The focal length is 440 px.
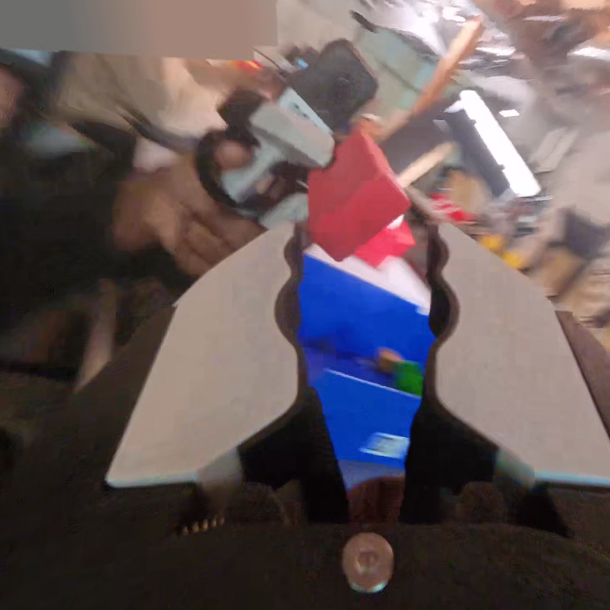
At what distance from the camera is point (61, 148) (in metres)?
1.007

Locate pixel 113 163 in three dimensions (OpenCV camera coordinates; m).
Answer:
(-0.397, -0.312, 0.989)

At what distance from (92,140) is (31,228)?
0.733 m

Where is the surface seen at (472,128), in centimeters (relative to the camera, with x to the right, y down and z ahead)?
(38.0, -40.1, 91.3)

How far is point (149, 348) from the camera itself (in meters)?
0.090

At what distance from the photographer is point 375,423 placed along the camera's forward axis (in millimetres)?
416

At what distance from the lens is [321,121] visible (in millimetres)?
292

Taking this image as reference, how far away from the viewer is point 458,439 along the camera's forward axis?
0.226 feet

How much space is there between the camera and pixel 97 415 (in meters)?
0.078

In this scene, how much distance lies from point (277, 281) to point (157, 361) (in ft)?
0.099

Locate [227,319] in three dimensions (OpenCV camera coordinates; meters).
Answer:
(-0.014, 0.002, 0.093)

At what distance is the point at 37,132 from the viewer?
101.3cm

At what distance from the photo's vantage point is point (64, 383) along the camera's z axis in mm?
427

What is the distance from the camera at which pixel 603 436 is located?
0.065 metres
